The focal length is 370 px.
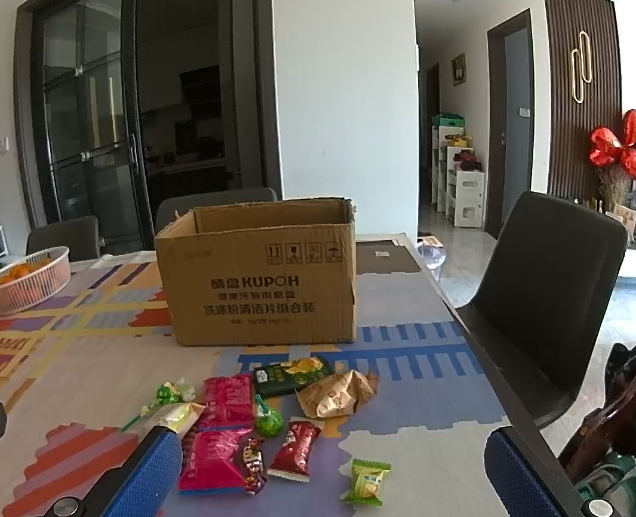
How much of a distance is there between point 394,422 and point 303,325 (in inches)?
6.45

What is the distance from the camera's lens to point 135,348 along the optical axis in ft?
1.478

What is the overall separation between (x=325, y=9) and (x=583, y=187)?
6.847 ft

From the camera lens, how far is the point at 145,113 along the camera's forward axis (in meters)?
3.472

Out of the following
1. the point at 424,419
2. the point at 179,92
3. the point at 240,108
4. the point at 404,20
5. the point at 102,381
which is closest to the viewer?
the point at 424,419

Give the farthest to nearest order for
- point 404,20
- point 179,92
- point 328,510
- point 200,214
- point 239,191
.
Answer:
point 179,92, point 404,20, point 239,191, point 200,214, point 328,510

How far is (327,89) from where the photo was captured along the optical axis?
1.430m

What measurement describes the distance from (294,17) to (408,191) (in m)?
0.921

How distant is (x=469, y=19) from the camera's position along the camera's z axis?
300.7 centimetres

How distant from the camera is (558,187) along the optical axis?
2161mm

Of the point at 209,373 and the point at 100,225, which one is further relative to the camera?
the point at 100,225

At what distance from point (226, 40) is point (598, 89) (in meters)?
2.385

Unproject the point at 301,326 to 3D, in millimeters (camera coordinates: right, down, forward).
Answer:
(-19, 79, 423)

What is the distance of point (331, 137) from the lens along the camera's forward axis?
1.498 m

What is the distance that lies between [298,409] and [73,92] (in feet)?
6.929

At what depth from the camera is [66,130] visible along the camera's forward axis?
1.629 metres

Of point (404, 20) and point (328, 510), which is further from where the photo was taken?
point (404, 20)

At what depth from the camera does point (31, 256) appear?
0.778 metres

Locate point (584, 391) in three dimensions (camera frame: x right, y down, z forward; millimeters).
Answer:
(1165, 529, 1218)

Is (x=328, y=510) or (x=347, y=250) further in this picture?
(x=347, y=250)

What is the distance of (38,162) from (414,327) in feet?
7.337

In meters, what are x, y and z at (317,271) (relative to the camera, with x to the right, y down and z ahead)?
(-0.001, 0.014, 0.396)

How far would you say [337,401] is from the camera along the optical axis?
0.299 meters
